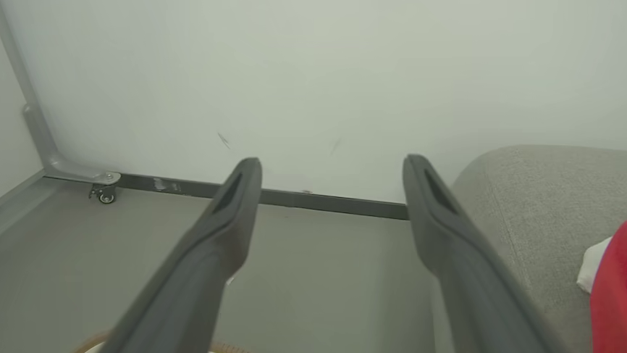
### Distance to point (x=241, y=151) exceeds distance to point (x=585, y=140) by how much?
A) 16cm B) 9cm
A

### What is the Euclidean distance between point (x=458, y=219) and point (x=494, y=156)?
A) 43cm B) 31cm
A

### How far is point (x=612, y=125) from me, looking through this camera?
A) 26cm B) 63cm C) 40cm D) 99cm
B

